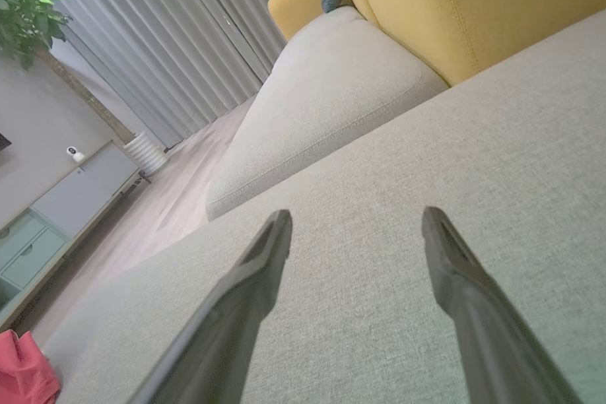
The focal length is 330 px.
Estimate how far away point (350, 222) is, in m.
0.274
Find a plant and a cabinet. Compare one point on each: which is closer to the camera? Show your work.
Plant: pixel (9, 15), depth: about 241.9 cm
Cabinet: pixel (41, 212), depth: about 205.1 cm
Depths: 205.1 < 241.9
Closer: cabinet
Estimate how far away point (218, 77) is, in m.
3.640
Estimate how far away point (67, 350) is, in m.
0.396
